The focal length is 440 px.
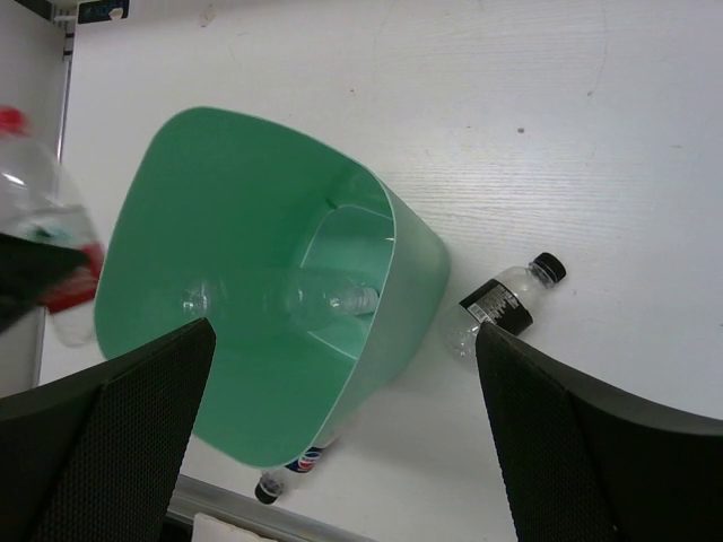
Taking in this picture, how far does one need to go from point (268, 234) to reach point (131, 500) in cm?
39.7

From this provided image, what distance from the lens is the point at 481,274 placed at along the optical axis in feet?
1.568

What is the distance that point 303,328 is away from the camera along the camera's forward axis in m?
0.531

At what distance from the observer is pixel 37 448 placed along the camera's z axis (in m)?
0.071

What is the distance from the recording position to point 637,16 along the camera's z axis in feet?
1.407

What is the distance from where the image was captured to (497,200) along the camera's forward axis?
1.552ft

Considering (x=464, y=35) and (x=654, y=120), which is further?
(x=464, y=35)

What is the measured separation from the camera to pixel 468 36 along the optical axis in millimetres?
487

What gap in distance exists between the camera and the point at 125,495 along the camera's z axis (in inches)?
3.82

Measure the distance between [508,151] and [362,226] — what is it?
0.182 m

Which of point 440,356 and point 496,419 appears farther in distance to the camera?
point 440,356

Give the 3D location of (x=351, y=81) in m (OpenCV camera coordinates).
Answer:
(-0.012, -0.239, 0.536)

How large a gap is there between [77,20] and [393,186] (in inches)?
24.40

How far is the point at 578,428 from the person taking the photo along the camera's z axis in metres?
0.077

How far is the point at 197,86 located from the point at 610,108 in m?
0.525

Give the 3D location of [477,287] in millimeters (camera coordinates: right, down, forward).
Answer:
(125, 10, 479)

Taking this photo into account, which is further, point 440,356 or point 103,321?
point 440,356
